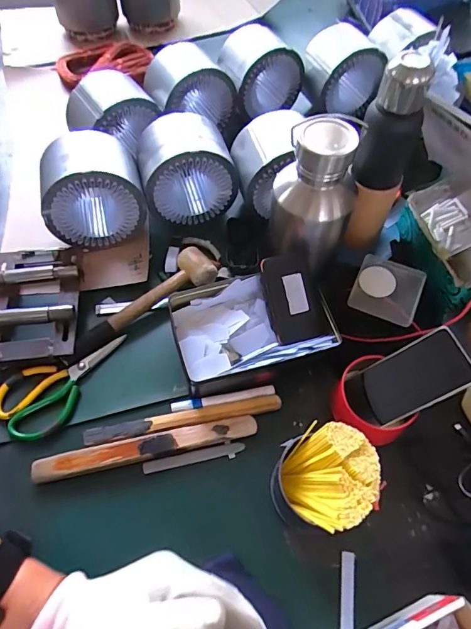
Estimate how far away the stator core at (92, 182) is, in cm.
68.3
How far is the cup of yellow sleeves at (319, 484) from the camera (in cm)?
48.8
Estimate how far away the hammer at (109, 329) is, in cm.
63.7
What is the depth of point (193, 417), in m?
0.549
